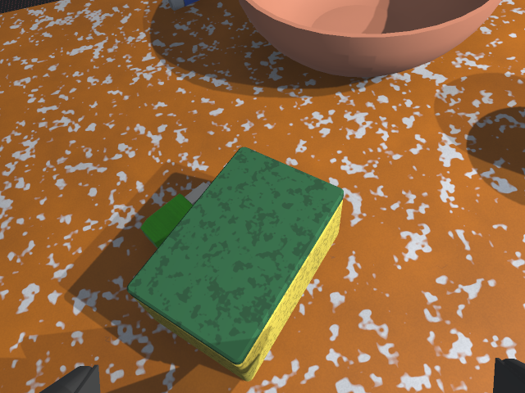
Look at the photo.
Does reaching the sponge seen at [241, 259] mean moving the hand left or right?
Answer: left
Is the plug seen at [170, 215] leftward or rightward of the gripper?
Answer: left
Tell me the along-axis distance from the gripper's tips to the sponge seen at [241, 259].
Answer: 6.7 centimeters
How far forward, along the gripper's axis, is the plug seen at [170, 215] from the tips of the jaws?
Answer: 11.9 centimeters
